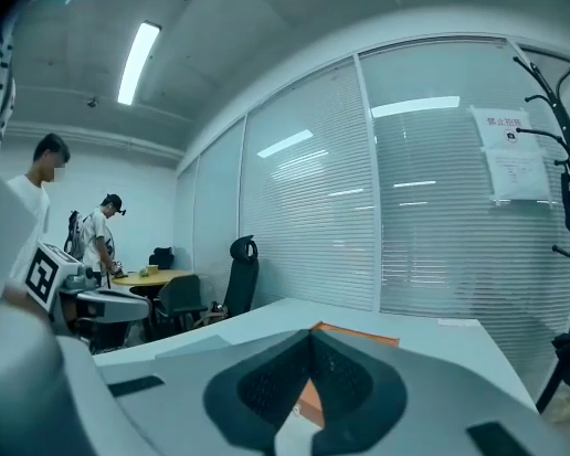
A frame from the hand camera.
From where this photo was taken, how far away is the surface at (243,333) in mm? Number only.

554

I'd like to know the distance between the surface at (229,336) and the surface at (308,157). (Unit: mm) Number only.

1035

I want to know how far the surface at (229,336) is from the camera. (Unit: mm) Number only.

535

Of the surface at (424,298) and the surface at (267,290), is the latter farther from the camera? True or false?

true

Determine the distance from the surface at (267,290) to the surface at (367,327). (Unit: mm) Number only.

777

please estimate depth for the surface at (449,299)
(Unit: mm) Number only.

465

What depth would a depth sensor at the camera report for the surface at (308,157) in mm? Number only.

1019

